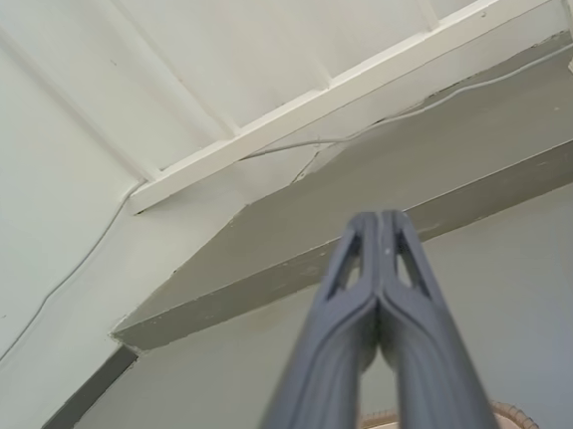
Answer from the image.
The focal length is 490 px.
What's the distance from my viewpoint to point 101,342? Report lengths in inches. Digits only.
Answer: 40.7
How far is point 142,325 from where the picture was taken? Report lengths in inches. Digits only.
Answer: 40.0
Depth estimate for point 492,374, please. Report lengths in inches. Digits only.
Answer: 21.7
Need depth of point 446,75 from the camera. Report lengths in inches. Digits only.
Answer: 36.2
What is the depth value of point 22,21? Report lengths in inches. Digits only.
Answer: 33.6
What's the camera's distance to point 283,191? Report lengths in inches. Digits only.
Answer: 41.0
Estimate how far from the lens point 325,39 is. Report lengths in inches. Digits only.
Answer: 38.5
